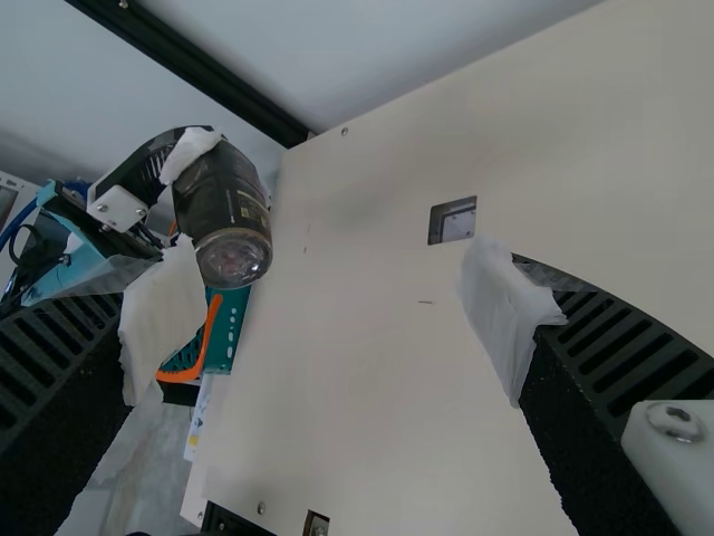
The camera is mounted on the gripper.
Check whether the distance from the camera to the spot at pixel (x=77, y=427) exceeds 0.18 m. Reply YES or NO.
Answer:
NO
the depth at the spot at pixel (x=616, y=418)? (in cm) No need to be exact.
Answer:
~7 cm
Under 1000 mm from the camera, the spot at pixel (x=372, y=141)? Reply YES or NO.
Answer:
YES
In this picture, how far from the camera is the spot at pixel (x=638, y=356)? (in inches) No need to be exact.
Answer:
~3 in
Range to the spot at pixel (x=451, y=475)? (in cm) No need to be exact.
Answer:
~41 cm
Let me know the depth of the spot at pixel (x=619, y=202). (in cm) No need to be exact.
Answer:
~38 cm
